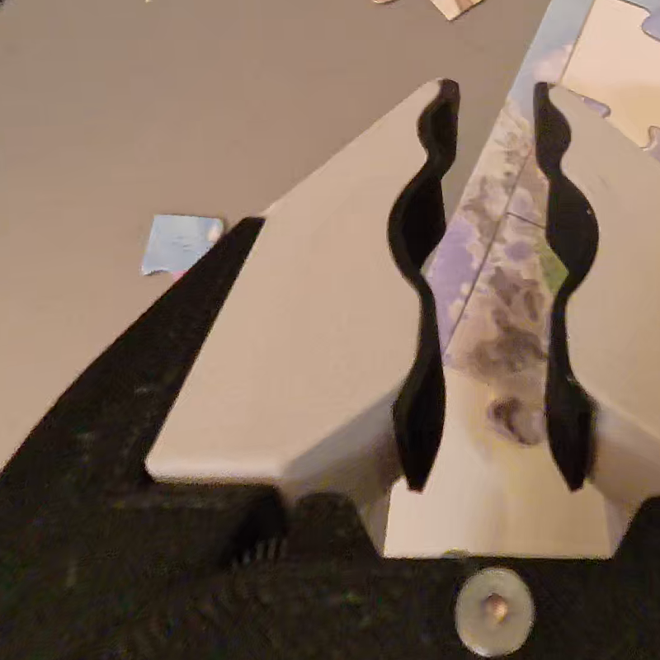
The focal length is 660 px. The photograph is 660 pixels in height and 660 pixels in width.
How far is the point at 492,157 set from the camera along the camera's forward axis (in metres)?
0.187

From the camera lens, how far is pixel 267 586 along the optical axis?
61 mm

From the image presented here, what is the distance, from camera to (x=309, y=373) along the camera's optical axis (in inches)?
3.14

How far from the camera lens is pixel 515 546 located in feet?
0.568

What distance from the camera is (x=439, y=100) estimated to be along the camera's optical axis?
118mm

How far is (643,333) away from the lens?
0.074 m

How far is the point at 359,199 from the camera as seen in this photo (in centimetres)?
10.0

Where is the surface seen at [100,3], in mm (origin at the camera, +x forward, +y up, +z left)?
(212, 102, 70)

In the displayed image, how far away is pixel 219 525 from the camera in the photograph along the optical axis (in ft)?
0.229

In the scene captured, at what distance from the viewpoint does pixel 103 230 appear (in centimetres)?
20.1
